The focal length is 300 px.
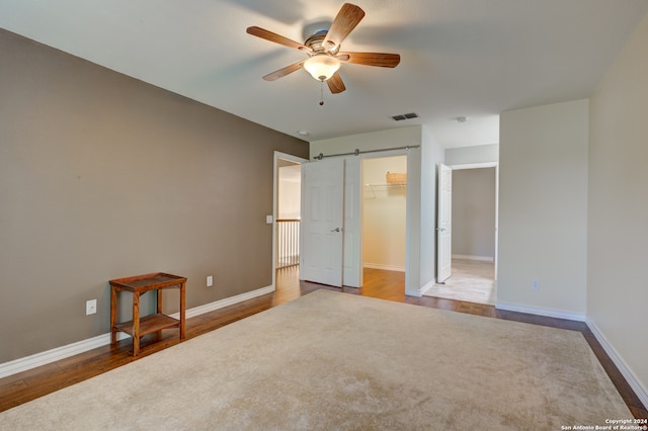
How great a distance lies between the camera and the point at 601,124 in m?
2.96

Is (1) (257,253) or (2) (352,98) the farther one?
(1) (257,253)

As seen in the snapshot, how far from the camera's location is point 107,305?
2.81 metres

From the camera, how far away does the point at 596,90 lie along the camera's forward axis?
10.2 ft

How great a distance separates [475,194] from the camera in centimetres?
827

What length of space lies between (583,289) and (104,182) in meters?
5.20

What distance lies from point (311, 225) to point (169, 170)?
103 inches

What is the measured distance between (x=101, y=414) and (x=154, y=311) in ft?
4.95

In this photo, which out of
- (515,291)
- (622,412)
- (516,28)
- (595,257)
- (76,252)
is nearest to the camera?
(622,412)

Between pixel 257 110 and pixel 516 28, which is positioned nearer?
pixel 516 28

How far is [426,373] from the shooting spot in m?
2.25

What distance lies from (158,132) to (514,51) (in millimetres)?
3441

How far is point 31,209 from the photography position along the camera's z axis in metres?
2.38

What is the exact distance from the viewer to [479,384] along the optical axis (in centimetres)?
211

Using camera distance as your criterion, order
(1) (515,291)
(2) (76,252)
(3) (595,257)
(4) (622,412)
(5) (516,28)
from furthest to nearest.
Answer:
(1) (515,291) → (3) (595,257) → (2) (76,252) → (5) (516,28) → (4) (622,412)

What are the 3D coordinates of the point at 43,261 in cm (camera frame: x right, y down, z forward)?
(-228, 37, 244)

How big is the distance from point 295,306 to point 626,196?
3.40 m

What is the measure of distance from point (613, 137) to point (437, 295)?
2780 millimetres

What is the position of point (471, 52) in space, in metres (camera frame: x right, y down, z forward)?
(1.20, -1.34, 2.45)

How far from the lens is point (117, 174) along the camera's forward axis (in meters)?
2.89

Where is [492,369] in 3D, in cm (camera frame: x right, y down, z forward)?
(130, 119, 231)

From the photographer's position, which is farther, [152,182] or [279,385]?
[152,182]

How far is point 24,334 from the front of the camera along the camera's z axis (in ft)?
7.69
